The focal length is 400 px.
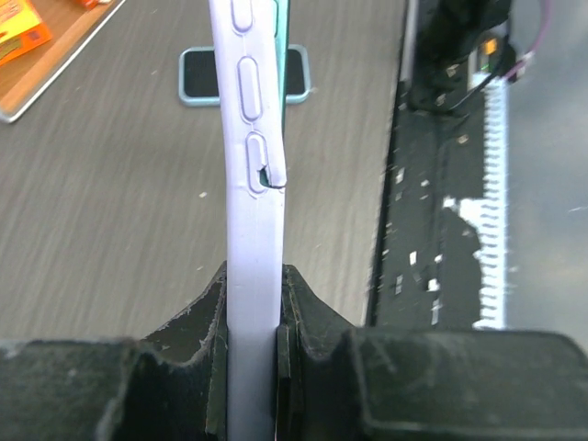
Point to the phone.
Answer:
[281,55]

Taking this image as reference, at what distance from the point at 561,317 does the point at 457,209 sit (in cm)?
14.7

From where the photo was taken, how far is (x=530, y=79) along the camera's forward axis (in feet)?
1.692

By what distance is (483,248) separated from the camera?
434 millimetres

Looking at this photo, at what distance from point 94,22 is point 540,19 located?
585 mm

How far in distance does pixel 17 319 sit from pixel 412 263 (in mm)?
401

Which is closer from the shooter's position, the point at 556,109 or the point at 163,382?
the point at 163,382

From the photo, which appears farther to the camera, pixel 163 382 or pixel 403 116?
pixel 403 116

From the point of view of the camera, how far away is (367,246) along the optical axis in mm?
427

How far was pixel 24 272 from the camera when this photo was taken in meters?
0.382

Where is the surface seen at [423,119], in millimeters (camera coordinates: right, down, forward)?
(152, -119, 481)

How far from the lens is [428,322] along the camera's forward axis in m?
0.405

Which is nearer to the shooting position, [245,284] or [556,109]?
[245,284]

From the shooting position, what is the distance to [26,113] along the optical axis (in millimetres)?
438

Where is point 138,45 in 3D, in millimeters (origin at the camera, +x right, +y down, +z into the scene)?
(-195, -219, 482)

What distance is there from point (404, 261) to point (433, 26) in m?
0.281

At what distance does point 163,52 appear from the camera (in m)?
0.482

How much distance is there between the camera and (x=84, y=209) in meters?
0.409
